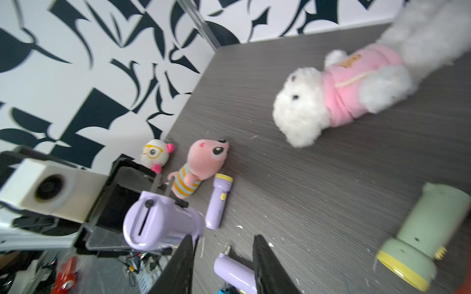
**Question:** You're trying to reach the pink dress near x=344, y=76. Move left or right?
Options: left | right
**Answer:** right

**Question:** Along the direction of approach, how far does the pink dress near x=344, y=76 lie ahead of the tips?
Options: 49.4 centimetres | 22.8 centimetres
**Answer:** 22.8 centimetres

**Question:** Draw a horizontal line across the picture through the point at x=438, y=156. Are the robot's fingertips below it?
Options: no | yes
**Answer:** yes

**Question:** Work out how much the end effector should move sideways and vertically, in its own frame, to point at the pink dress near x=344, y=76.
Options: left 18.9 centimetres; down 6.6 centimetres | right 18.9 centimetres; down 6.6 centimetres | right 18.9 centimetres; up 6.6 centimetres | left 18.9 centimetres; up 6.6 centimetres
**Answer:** right 18.9 centimetres; up 6.6 centimetres

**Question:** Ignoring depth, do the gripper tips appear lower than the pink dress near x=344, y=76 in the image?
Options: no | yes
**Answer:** yes

